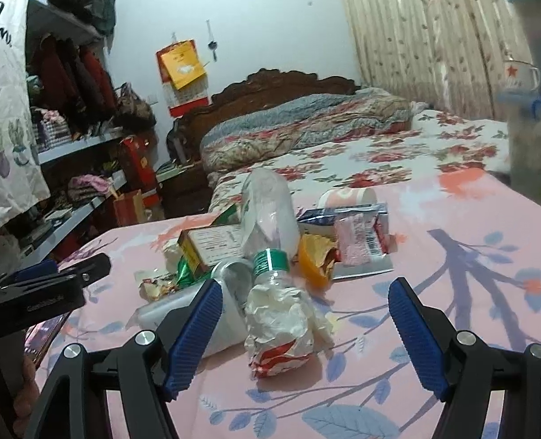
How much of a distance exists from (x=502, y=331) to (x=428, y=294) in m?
0.092

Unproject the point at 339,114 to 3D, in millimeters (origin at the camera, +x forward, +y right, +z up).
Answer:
(1814, 476, 753)

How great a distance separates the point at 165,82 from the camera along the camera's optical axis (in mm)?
2131

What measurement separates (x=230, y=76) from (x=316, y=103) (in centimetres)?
82.4

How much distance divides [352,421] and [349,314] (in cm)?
11.7

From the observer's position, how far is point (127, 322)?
319 mm

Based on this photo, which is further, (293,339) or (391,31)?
(391,31)

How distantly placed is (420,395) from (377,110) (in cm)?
171.1

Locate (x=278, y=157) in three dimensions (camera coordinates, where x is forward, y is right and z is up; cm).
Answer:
(150.9, 4.2, 34.6)

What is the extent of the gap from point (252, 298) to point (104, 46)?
2699mm

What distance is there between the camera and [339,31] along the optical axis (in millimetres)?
2149

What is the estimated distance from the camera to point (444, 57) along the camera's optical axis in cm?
122.0

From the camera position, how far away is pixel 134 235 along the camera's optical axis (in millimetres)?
660

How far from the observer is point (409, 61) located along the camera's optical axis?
153.4cm

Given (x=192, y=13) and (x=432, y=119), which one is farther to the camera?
(x=192, y=13)

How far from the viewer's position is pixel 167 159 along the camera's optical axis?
2376 millimetres

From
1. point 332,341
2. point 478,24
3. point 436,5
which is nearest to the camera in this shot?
point 332,341

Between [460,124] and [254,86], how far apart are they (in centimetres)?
171.1

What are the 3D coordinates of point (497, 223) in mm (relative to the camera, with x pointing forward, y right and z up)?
(304, 332, -7)

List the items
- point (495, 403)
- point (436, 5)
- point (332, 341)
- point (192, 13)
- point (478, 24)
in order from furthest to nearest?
1. point (192, 13)
2. point (436, 5)
3. point (478, 24)
4. point (332, 341)
5. point (495, 403)

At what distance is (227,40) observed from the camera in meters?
2.078

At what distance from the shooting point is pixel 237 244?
0.339 meters

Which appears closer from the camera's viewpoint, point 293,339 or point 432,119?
point 293,339
